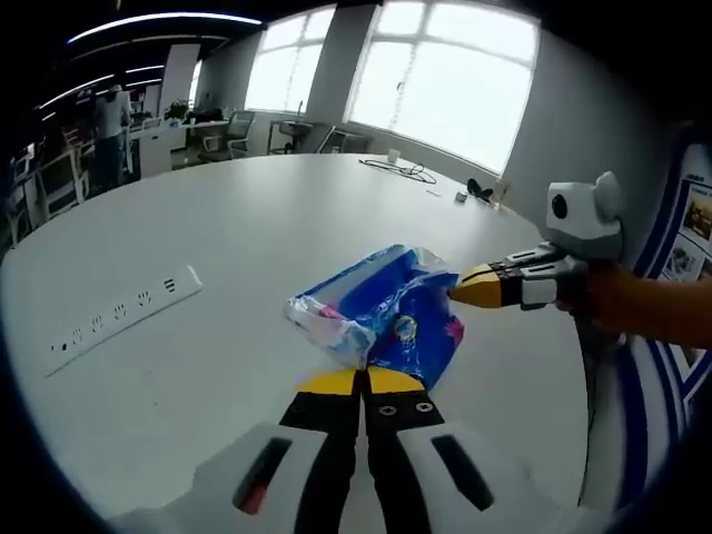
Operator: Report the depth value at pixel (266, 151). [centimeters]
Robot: 258.8 cm
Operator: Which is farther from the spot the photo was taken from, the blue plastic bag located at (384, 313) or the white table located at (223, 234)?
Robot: The white table
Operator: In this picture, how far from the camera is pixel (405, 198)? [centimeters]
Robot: 72.4 cm
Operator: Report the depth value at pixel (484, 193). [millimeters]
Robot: 1162 mm
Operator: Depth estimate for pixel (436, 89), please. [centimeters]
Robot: 163.3 cm
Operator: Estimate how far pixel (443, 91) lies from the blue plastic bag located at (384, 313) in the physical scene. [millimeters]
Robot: 2292 mm
